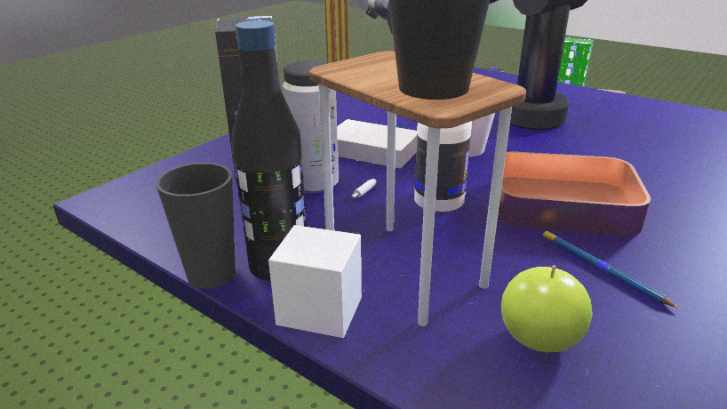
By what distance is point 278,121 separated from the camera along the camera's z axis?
464 mm

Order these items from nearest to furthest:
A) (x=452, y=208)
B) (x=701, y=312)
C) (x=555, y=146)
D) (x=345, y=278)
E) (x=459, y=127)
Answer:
1. (x=345, y=278)
2. (x=701, y=312)
3. (x=459, y=127)
4. (x=452, y=208)
5. (x=555, y=146)

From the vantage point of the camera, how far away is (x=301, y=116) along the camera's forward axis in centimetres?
63.0

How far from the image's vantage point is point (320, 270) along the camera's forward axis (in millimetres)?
433

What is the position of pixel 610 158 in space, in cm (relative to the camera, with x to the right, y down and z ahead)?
(29.5, -5.5, 67.7)

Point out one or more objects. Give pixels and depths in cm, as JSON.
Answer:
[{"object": "block", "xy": [316, 280], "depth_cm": 43.9}, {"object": "box", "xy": [374, 142], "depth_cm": 75.0}, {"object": "bottle", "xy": [266, 150], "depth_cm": 46.4}, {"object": "tray", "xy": [572, 185], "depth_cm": 69.0}]

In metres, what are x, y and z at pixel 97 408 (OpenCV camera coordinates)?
(-0.678, 0.520, 1.402)

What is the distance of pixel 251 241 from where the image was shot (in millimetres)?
517

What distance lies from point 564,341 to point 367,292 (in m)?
0.176

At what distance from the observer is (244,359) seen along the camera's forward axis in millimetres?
1549

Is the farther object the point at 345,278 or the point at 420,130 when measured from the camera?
the point at 420,130

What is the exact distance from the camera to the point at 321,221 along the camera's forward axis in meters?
0.625

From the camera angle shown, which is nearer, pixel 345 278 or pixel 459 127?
pixel 345 278

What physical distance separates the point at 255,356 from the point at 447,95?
1313mm

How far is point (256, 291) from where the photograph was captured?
51.7cm

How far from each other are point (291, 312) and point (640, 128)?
2.133 ft

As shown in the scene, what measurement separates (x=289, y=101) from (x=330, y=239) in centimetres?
22.5

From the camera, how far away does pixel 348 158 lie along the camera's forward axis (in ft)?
2.526
